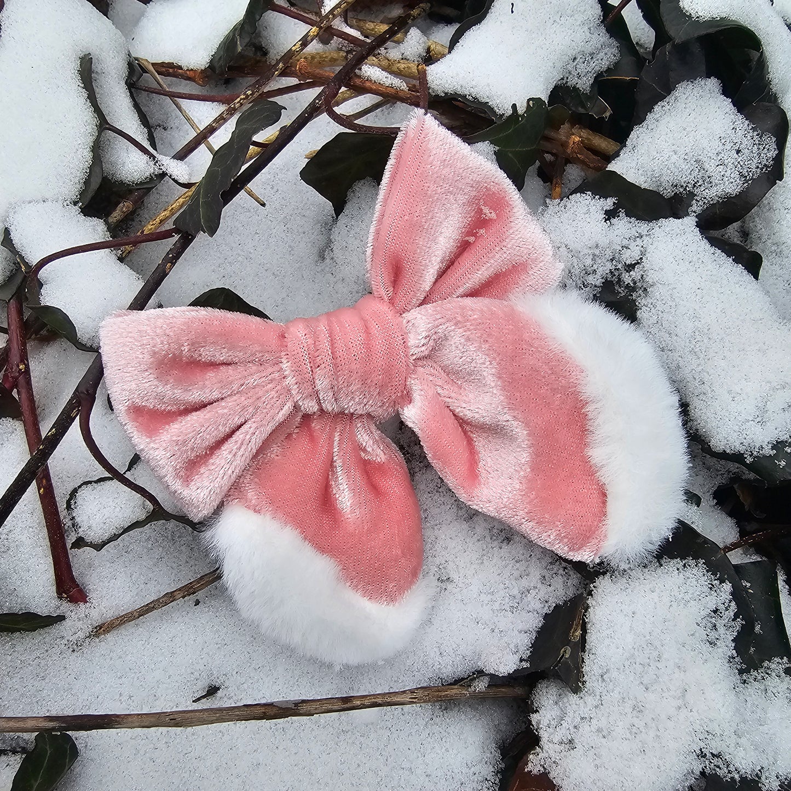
The camera is separated from the thin stick seen at (33, 442) by 178 mm.
The camera is separated from the bow tail seen at (549, 420) by 165 mm.
The camera is separated from the pink velvet bow by 167 mm.
The camera is separated from the fluffy white fur seen at (622, 421) by 164 mm.
The camera is separated from the dry wooden stick seen at (158, 604) by 179 mm.
The camera is separated from the spot at (758, 653) by 170 mm.
